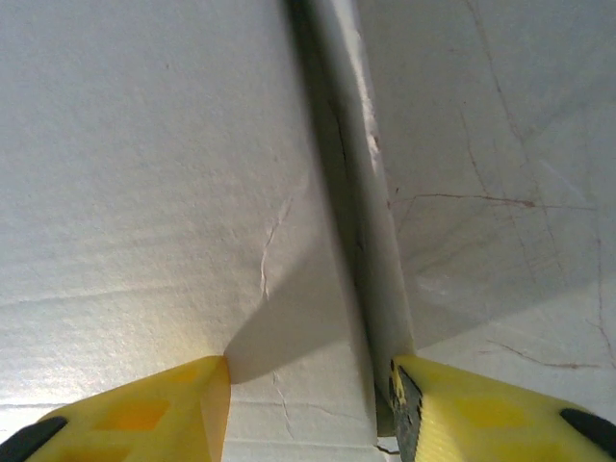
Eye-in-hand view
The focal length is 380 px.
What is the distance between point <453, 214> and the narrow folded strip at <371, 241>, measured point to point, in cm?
2.2 cm.
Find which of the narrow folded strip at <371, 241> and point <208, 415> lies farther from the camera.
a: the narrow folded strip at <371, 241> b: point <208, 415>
a
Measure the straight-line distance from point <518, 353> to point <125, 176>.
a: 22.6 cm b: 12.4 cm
b
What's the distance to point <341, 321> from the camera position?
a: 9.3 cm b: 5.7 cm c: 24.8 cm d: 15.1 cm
a
